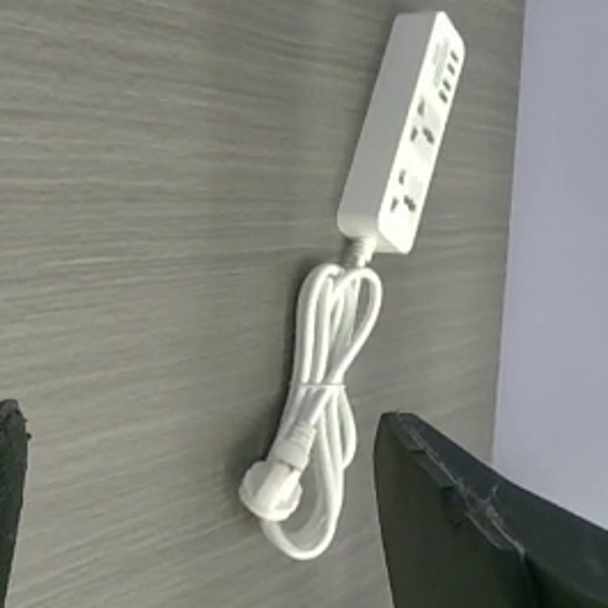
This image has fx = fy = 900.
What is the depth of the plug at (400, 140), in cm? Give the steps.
Physical size ≈ 16.0 cm
Endpoints: (372, 241), (436, 11)
Apparent size = sqrt((436 - 372)^2 + (241 - 11)^2) = 239 px
Depth = focal length * physical size / apparent size = 900 * 16.0 / 239 = 60.3 cm
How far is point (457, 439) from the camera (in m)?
0.747
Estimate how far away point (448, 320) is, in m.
0.713
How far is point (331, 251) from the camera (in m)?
0.568
